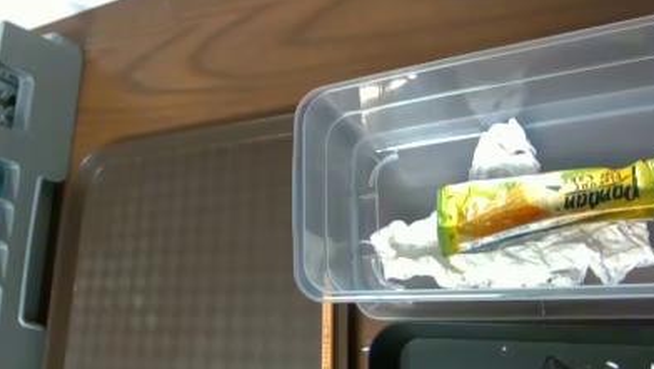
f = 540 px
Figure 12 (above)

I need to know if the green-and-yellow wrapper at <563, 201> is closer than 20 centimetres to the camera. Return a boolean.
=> False
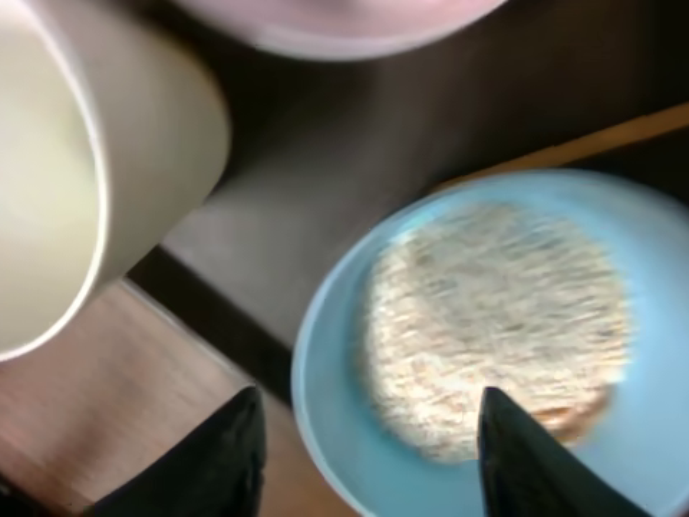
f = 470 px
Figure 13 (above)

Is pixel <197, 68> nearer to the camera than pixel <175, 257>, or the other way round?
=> Pixel <197, 68>
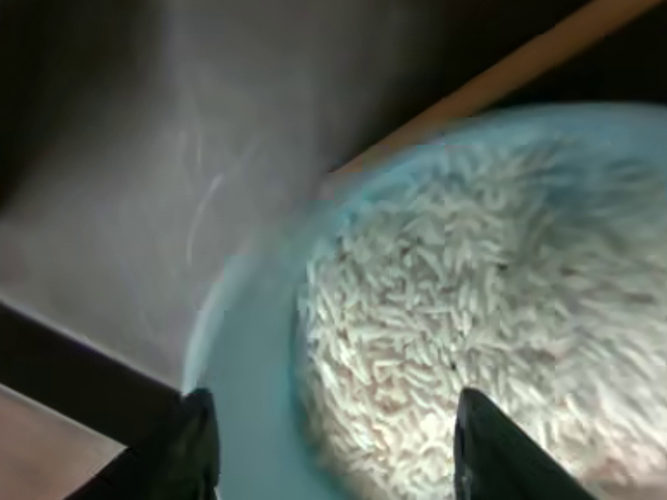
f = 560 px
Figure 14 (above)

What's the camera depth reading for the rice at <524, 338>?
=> Around 12.5 centimetres
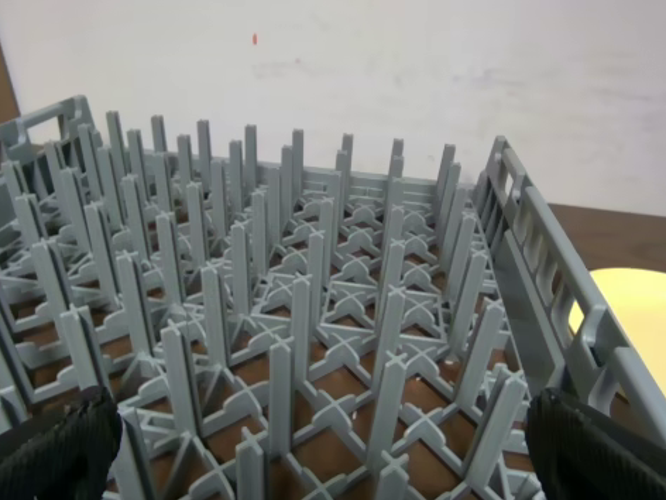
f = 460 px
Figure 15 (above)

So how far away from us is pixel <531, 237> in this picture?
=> Around 35.5 centimetres
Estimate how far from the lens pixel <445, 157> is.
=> Around 50.4 centimetres
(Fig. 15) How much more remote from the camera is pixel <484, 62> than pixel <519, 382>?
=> Around 32.6 centimetres
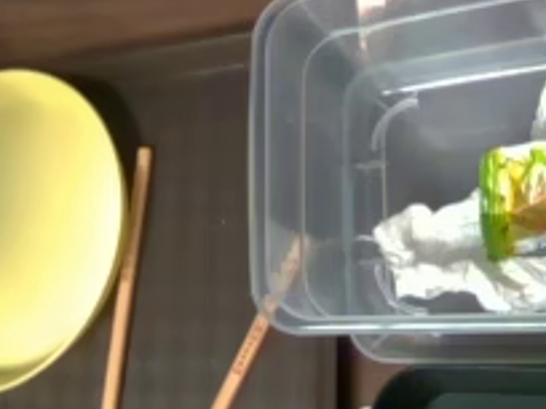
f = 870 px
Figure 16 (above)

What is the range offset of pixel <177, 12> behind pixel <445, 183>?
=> Around 9.2 centimetres
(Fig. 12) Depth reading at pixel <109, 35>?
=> Around 58.1 centimetres
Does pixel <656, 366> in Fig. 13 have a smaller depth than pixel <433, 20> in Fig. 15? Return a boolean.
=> True
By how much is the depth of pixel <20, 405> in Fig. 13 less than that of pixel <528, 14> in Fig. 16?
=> 15.3 centimetres
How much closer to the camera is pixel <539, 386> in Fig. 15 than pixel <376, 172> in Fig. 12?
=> 12.0 centimetres
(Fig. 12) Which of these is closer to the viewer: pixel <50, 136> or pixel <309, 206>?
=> Pixel <309, 206>
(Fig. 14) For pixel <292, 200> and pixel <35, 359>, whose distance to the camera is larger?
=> Pixel <35, 359>
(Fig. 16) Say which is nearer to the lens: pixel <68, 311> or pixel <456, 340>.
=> Pixel <456, 340>
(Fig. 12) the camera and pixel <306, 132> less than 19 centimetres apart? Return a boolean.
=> False
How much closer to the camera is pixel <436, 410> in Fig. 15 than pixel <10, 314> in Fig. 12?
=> 18.5 centimetres
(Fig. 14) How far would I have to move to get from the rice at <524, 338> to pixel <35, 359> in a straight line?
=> Around 12.7 centimetres
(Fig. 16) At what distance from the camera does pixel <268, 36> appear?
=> Around 33.5 centimetres
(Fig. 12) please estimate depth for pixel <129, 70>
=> Around 55.3 centimetres
